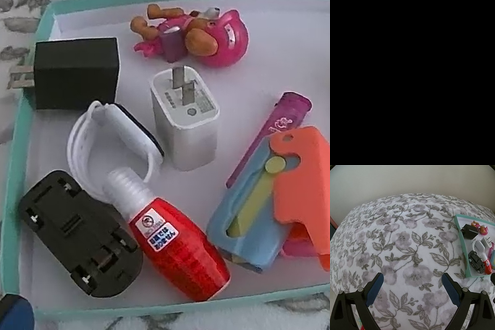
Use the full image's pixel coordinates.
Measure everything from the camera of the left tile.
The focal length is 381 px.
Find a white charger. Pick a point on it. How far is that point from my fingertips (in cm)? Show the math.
Where the fingertips would meet: pixel (191, 291), depth ≈ 12.9 cm
White charger: pixel (185, 120), depth ≈ 18.6 cm
Forward = object depth − fingertip depth = 18.6 − 12.9 = 5.7 cm
Right of the fingertips ≈ -0.3 cm
Down from the fingertips ≈ -6.9 cm
Total distance = √(forward² + right² + down²) = √(5.7² + (-0.3)² + (-6.9)²) = 9.0 cm
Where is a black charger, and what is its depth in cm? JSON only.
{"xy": [72, 72], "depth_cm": 20.4}
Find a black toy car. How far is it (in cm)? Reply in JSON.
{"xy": [82, 233], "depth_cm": 17.8}
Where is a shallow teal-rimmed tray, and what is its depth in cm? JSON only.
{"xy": [33, 135], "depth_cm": 22.4}
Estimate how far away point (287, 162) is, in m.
0.178
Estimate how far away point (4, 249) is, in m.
0.170
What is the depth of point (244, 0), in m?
0.278
